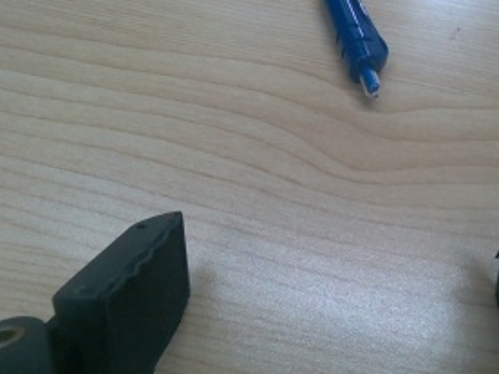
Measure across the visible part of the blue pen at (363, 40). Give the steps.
Physical size ≈ 1.5 cm
Opposite edges: (338, 49), (380, 35)
Apparent size = √((380 − 338)² + (49 − 35)²) = 44 px
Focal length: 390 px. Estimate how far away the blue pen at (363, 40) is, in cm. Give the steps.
Distance = focal length × physical size / apparent size = 390 × 1.5 / 44 = 13.3 cm
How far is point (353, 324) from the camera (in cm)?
9.8
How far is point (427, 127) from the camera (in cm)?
12.8
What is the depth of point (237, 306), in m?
0.101
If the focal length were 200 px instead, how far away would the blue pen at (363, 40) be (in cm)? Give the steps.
Distance = focal length × physical size / apparent size = 200 × 1.5 / 44 = 6.8 cm
